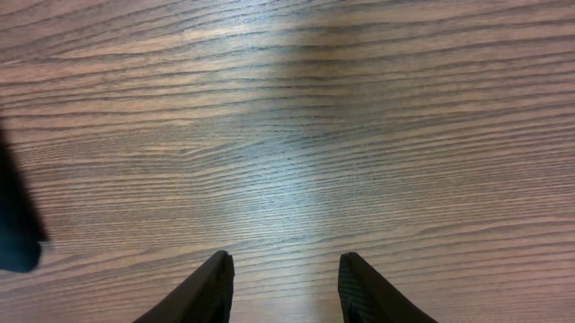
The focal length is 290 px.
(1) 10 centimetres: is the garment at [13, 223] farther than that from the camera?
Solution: Yes
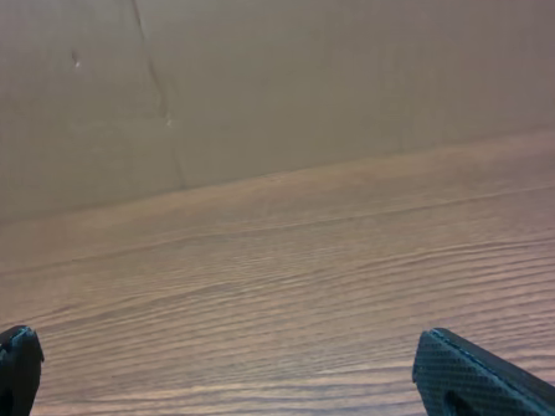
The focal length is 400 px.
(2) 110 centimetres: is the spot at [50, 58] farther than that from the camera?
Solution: No
